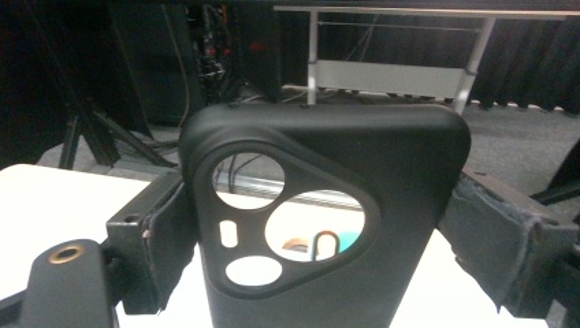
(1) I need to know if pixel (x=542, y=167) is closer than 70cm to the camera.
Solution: no
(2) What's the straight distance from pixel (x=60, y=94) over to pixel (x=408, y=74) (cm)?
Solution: 159.9cm
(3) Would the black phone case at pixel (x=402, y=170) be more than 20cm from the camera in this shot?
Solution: no
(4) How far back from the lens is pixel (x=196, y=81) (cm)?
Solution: 142.2cm
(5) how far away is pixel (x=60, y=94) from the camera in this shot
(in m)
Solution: 1.272m
